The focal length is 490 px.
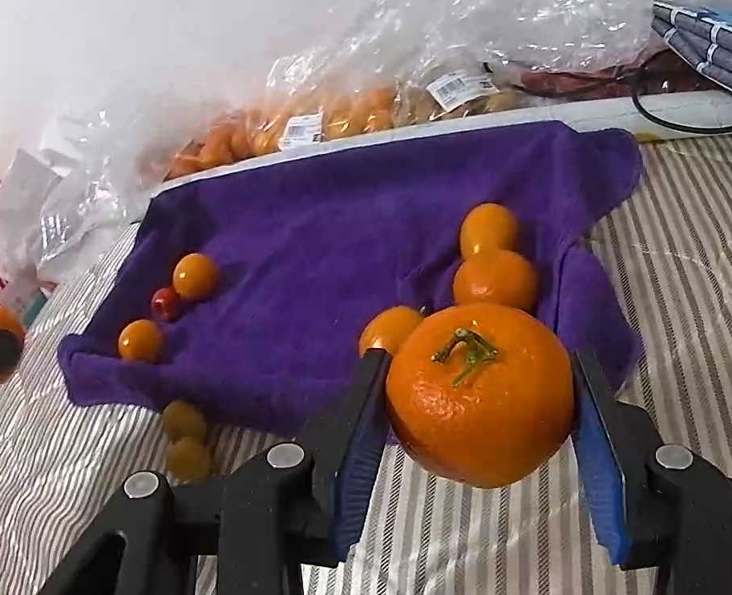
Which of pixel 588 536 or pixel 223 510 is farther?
pixel 588 536

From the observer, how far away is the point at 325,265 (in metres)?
0.33

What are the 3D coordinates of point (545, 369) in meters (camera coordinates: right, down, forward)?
(0.038, 0.016, 0.100)

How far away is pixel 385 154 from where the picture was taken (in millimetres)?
354

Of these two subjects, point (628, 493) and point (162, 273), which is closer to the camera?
point (628, 493)

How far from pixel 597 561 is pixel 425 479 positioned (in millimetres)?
81

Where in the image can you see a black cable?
(700,131)

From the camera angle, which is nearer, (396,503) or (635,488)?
(635,488)

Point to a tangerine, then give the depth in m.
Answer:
(480, 394), 0.098 m

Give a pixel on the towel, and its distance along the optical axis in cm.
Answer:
(342,221), 35.7 cm

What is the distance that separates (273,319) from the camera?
0.31 metres

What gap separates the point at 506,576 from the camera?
16.0 centimetres

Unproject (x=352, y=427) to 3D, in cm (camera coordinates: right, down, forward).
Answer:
(-0.3, 2.5, 9.3)

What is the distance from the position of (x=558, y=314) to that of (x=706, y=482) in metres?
0.14

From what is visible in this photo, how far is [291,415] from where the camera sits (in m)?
0.23

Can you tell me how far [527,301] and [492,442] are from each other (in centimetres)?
13.4

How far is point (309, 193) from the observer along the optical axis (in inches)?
15.31

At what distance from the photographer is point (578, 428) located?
0.10 m

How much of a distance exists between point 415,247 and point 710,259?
0.576 ft

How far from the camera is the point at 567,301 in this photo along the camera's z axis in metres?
0.20
